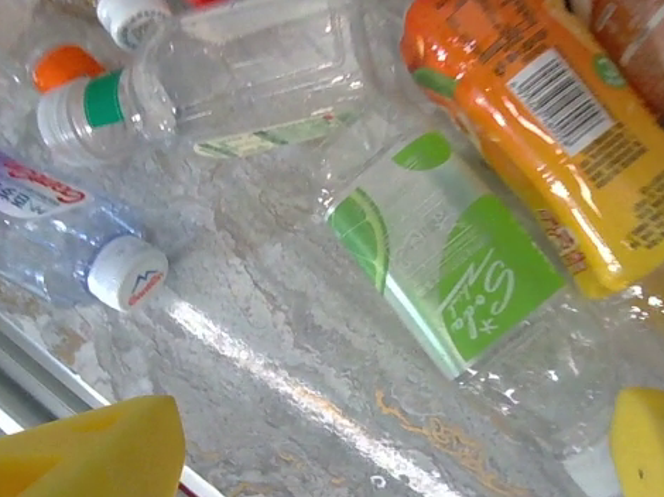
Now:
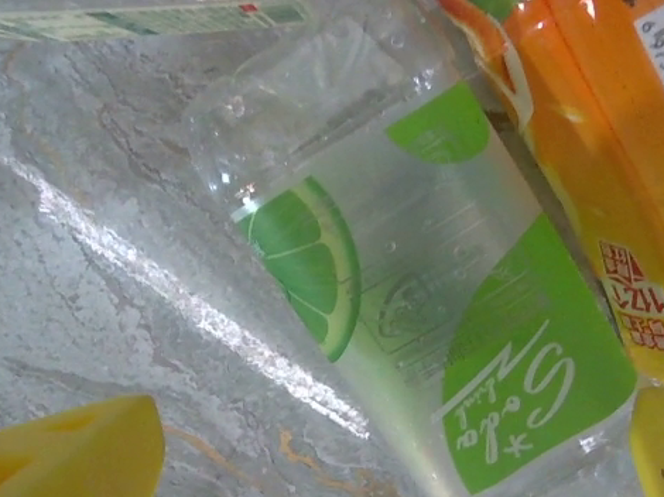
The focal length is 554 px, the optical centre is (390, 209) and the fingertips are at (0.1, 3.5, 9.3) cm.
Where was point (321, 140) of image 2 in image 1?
[361, 168]
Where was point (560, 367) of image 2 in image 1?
[504, 275]
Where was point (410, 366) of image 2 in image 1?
[419, 283]
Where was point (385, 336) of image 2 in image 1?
[404, 266]
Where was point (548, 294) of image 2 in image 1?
[491, 234]
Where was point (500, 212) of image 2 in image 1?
[457, 192]
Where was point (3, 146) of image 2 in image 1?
[210, 221]
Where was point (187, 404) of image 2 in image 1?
[315, 375]
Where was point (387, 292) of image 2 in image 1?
[402, 242]
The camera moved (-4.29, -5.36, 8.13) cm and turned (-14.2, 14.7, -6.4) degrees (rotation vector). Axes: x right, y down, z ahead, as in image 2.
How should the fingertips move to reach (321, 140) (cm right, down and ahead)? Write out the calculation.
Match in image 1: (361, 168)
Lens distortion: small
Without the rotation = (361, 168) rotated by (14.2, -14.7, 6.4) degrees = (221, 6)
Parallax in y = 6 - 140 = -134 px
Pixels from centre = 6 - 209 = -203 px
Depth = (focal length * move down - pixels from centre * move ahead) / parallax = (554 * (-5.36) - (-203) * 8.13) / (-134) = (-2969.44 - (-1650.39)) / (-134) = -1319.05 / (-134) = 9.8 cm
Right of the camera = (x - centre x) * depth / focal length = (321 - 390) * 9.8 / 554 = -1.2 cm
Down from the camera = (y - centre y) * depth / focal length = (140 - 209) * 9.8 / 554 = -1.2 cm
From the fingertips = (right, down, depth) - fingertips = (-1.2, -1.2, 9.8) - (0.1, 3.5, 9.3) = (-1.3, -4.7, 0.5) cm
Between the fingers? no
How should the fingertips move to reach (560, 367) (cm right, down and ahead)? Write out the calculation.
Match in image 1: (504, 275)
Lens distortion: small
Without the rotation = (504, 275) rotated by (14.2, -14.7, 6.4) degrees = (360, 141)
Parallax in y = 141 - 367 = -226 px
Pixels from centre = 141 - 209 = -68 px
Depth = (focal length * move down - pixels from centre * move ahead) / parallax = (554 * (-5.36) - (-68) * 8.13) / (-226) = (-2969.44 - (-552.84)) / (-226) = -2416.6 / (-226) = 10.7 cm
Right of the camera = (x - centre x) * depth / focal length = (560 - 390) * 10.7 / 554 = 3.3 cm
Down from the camera = (y - centre y) * depth / focal length = (367 - 209) * 10.7 / 554 = 3.1 cm
From the fingertips = (right, down, depth) - fingertips = (3.3, 3.1, 10.7) - (0.1, 3.5, 9.3) = (3.2, -0.4, 1.4) cm
Between the fingers? maybe
